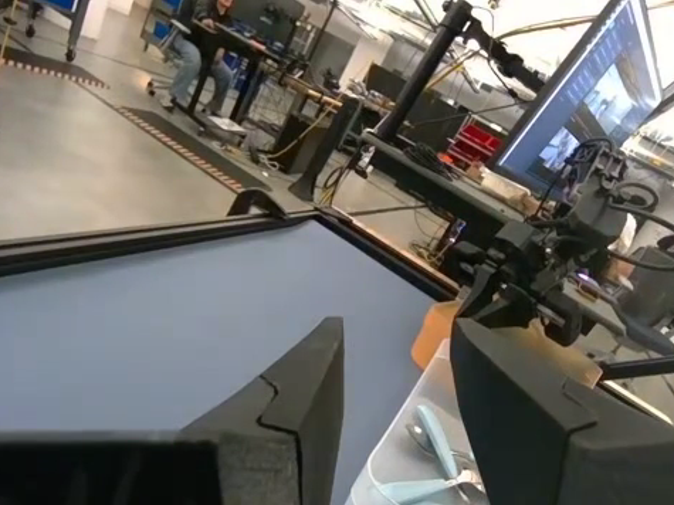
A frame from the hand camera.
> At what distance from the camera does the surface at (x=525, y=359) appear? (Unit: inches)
About 3.1 inches.
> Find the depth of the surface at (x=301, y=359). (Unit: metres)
About 0.081 metres.
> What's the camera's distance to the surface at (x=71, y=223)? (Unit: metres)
About 1.671 metres.
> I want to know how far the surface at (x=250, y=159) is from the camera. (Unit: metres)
About 3.402 metres.
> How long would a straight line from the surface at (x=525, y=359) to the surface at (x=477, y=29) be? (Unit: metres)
About 1.105 metres.
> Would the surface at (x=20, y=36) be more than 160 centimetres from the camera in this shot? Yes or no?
Yes.
